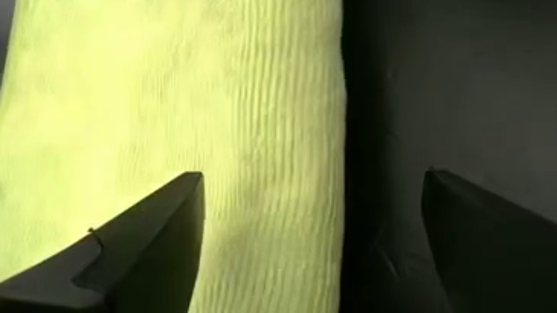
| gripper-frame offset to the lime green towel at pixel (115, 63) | left 63 mm / up 9 mm / forward 73 mm |
